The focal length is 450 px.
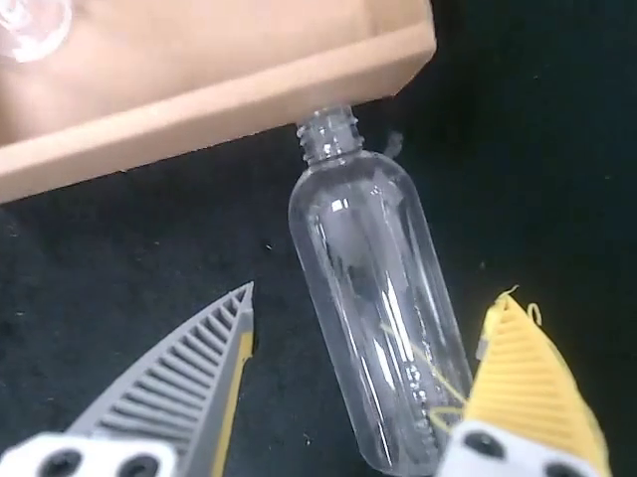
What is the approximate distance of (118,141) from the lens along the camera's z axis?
133 mm

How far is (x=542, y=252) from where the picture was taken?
172mm

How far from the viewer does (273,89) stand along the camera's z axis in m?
0.125

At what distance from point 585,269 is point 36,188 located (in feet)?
0.685

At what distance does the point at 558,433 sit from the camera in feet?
0.263

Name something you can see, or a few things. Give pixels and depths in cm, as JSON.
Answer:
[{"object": "box wall", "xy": [198, 100], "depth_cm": 12.7}]

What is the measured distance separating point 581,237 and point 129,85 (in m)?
0.181

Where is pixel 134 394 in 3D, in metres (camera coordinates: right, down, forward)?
(-0.033, 0.031, 0.088)

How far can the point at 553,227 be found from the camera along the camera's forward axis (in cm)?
17.2

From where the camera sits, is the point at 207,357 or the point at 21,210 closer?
the point at 207,357

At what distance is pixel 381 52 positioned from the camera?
4.81 inches

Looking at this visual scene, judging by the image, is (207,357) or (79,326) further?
(79,326)

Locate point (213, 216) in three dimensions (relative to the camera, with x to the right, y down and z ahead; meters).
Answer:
(-0.037, -0.007, 0.178)

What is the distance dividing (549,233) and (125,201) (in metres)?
0.164

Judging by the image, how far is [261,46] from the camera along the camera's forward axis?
17.2 centimetres

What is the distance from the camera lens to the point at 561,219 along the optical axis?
0.171m

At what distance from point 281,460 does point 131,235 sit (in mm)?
107
